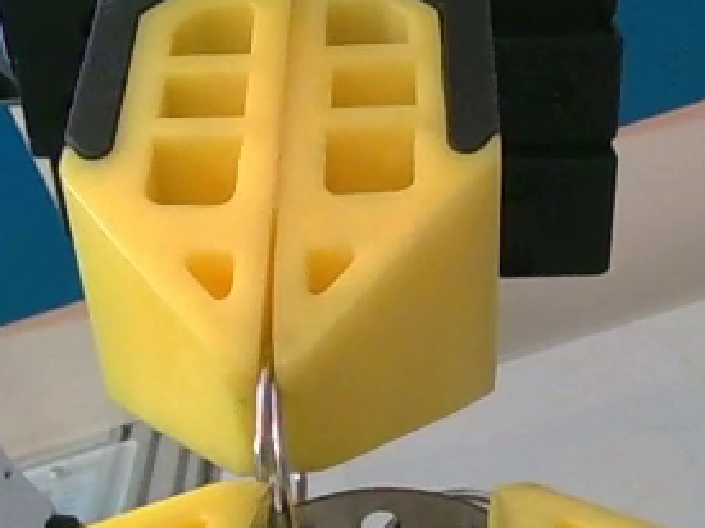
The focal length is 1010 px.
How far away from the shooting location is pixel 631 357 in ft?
2.439

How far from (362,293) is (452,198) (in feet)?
0.050

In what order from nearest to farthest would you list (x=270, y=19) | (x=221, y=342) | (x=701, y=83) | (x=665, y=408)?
(x=221, y=342) → (x=270, y=19) → (x=665, y=408) → (x=701, y=83)

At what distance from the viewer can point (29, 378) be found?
861mm

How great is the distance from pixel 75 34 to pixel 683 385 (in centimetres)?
61.8

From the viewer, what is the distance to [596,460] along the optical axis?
66.7 cm

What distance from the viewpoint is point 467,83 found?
0.118 metres

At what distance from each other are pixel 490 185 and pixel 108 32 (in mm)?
54

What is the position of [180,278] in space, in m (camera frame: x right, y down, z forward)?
(-0.017, 0.001, 0.103)

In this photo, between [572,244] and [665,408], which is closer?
[572,244]

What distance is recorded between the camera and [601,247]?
177mm

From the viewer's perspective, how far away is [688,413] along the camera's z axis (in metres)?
0.673

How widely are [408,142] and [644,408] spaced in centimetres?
62.0

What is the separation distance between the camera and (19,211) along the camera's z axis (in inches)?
31.24

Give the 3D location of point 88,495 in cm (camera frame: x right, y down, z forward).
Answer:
(-20.6, 18.0, 81.0)

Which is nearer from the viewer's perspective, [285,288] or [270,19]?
[285,288]

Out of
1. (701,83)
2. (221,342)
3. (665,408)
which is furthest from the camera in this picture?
(701,83)

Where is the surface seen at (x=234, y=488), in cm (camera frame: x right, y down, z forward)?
(-1.0, 1.9, 8.9)

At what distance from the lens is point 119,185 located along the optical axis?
0.365 ft

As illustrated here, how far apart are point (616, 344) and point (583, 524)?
706 millimetres

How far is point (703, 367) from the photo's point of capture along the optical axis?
0.709 m

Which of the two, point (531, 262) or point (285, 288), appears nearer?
point (285, 288)
